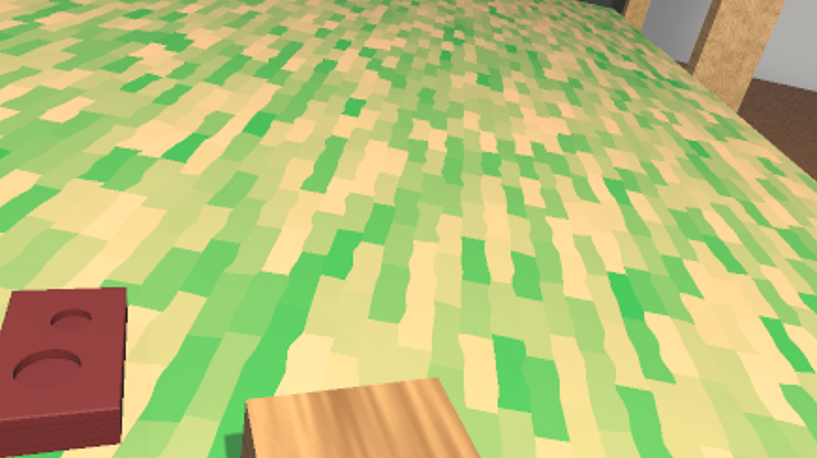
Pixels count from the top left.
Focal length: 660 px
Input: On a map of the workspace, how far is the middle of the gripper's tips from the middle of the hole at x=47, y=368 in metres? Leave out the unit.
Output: 0.145
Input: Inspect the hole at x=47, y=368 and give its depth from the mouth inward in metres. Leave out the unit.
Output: 0.004
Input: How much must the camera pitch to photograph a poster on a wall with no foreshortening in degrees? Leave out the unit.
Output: 28
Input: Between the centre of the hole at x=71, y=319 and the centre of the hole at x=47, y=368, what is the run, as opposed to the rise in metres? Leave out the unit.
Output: 0.026
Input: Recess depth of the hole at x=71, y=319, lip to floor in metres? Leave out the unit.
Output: 0.003
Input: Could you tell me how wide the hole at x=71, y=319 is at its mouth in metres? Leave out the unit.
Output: 0.013
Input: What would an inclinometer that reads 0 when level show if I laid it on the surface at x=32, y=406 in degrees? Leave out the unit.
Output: 1
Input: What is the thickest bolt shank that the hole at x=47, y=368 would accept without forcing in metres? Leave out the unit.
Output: 0.019
